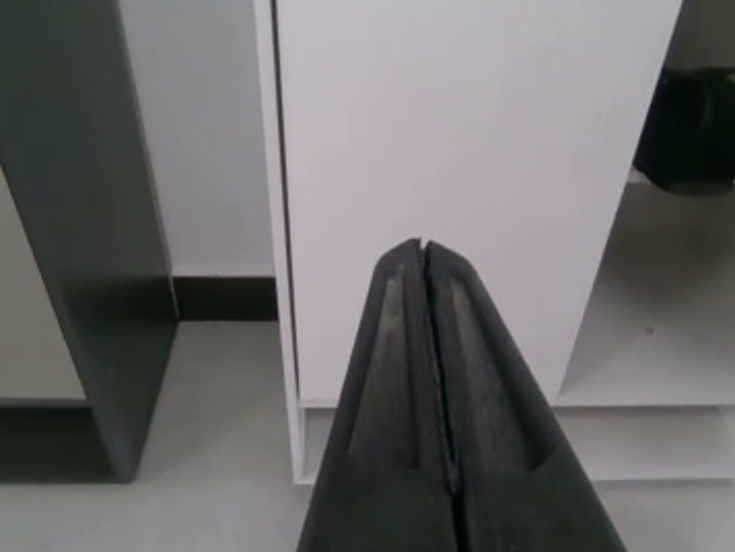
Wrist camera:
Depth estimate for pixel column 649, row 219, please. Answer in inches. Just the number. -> 33.6
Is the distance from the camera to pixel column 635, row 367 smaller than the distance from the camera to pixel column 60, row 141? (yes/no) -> No.
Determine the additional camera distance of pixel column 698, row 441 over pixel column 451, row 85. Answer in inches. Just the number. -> 12.9
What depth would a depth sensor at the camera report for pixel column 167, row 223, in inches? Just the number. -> 32.9
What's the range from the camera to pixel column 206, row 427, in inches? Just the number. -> 31.6
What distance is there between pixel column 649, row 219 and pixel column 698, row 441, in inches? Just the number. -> 10.7
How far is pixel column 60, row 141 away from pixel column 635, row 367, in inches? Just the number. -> 22.7
